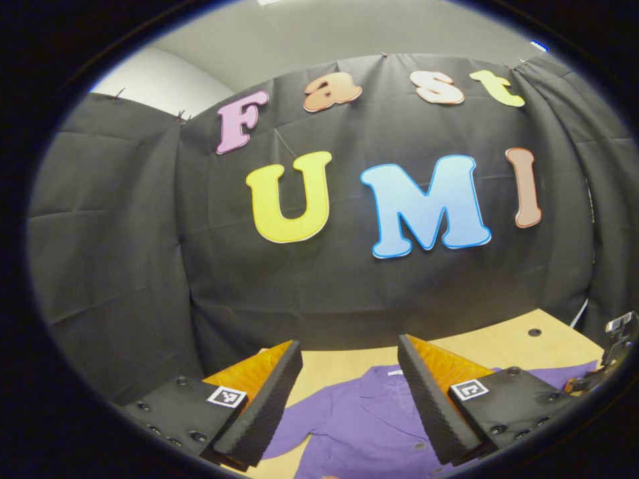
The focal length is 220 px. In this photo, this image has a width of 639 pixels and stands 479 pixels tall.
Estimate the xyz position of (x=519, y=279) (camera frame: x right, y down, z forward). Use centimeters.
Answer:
(73.5, 16.6, 51.3)

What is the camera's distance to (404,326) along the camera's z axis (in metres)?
0.66

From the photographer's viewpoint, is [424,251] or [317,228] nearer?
[424,251]

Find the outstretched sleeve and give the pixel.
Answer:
(566,376)

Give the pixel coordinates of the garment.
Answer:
(369, 418)

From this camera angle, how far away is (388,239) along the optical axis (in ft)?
2.20

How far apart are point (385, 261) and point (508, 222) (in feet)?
1.62

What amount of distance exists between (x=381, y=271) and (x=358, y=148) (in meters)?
0.52

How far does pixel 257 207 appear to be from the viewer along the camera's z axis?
867 millimetres

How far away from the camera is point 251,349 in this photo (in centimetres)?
88.8

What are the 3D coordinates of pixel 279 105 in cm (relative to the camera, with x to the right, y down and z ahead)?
(-21.8, -75.1, 84.6)

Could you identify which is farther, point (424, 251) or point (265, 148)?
point (265, 148)

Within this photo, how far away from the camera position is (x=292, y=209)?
0.83 metres

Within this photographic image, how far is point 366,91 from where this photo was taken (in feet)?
2.27

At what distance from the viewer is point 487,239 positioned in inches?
21.75

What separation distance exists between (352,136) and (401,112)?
23.7 centimetres

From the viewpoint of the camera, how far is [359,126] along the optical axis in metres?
0.72

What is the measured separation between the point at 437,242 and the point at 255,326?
0.85 metres
